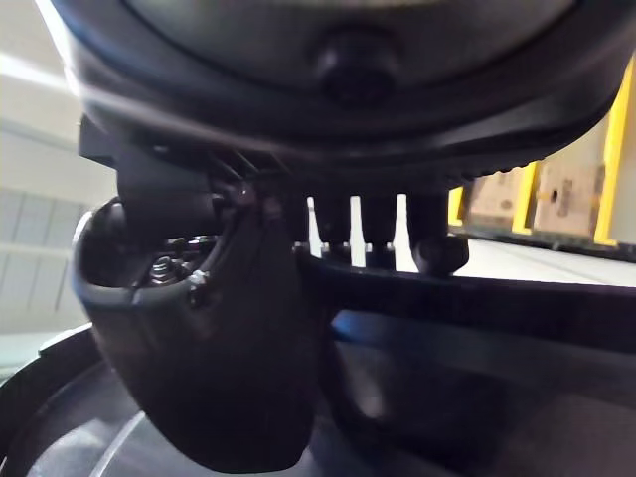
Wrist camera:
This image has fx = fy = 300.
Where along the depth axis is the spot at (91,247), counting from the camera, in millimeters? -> around 66 millimeters
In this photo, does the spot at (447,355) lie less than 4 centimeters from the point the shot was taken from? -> no
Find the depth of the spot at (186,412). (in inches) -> around 2.7 inches
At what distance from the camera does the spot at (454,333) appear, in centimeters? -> around 9.1 centimeters
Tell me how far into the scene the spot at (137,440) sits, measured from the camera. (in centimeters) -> around 12.0 centimeters
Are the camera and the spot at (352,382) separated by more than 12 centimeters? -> no
